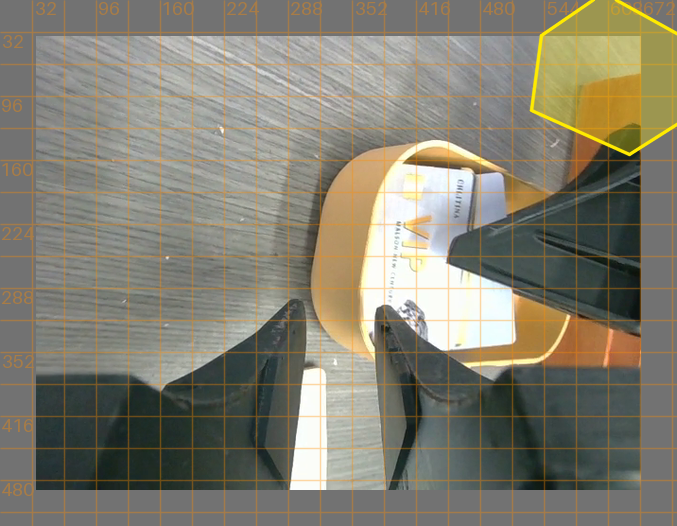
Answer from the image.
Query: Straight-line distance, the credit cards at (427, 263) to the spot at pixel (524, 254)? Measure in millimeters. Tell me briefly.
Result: It comes to 43 mm.
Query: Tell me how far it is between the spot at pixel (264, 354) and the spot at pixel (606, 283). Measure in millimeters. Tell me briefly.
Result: It comes to 142 mm.
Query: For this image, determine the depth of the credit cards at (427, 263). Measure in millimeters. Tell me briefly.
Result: Depth: 191 mm.
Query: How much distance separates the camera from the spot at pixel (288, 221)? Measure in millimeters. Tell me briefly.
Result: The depth is 181 mm.
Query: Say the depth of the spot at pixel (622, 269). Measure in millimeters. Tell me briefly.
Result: 159 mm or so.
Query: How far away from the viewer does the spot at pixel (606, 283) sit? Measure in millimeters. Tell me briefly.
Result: The camera is 161 mm from the spot at pixel (606, 283).
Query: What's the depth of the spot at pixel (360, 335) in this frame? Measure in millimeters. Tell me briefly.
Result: Estimated at 159 mm.
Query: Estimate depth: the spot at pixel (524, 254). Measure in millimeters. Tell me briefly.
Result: It's roughly 166 mm from the lens.
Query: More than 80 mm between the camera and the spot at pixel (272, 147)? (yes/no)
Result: Yes.
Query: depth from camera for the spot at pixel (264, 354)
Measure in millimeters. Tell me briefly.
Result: It's roughly 95 mm from the lens.
